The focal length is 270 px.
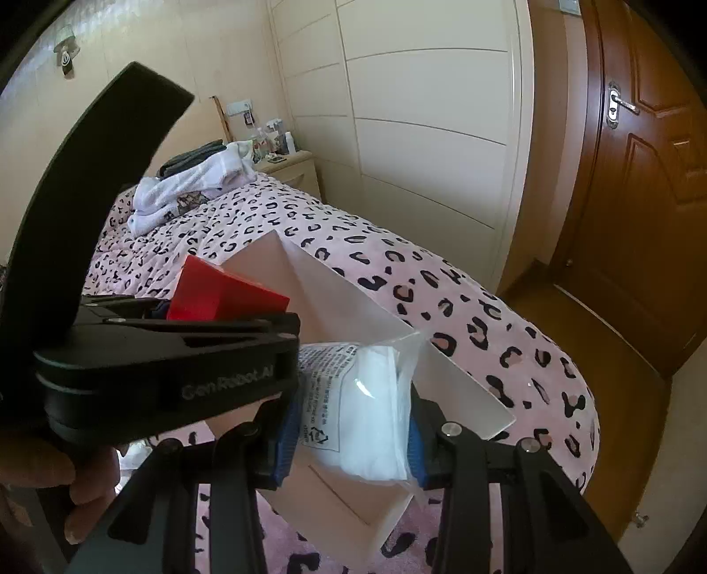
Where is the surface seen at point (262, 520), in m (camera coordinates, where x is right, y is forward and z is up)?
(-0.086, 0.200, -0.218)

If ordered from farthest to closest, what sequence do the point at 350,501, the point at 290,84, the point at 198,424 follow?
the point at 290,84 > the point at 198,424 > the point at 350,501

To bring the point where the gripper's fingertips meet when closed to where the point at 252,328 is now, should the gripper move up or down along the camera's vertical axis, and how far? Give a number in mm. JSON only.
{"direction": "up", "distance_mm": 27}

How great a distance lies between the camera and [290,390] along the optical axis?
0.10 metres

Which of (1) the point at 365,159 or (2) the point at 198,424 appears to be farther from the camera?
(1) the point at 365,159

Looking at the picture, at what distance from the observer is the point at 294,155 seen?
1485 mm

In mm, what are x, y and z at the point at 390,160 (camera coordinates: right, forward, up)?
(182, 1032, 614)

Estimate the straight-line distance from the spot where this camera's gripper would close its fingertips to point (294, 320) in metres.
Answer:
0.05

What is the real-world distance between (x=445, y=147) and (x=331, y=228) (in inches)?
22.92

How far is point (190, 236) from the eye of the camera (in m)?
0.63

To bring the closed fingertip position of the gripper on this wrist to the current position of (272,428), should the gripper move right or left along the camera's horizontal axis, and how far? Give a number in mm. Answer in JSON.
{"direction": "left", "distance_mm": 25}

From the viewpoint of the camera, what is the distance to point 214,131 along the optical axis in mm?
1322

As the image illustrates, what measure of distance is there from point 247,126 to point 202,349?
196.1cm

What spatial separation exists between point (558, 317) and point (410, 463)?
4.094 ft

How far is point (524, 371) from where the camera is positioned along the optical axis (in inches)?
11.27

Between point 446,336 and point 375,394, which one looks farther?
point 446,336

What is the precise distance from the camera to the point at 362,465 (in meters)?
0.08

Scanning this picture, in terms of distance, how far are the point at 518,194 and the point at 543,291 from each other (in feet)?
2.05

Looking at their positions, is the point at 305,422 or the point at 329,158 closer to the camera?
the point at 305,422

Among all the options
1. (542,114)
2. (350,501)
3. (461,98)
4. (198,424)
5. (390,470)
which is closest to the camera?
(390,470)

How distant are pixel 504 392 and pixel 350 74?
1273 millimetres

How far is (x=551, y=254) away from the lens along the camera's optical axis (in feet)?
3.25

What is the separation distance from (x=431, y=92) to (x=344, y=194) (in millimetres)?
886

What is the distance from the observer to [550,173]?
0.71 m

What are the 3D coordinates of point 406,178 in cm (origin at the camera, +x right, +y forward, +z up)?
(24.2, 102.0, 52.3)

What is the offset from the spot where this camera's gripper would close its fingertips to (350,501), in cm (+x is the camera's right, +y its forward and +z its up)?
(0.1, 8.6, -15.6)

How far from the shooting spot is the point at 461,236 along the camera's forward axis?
3.097 feet
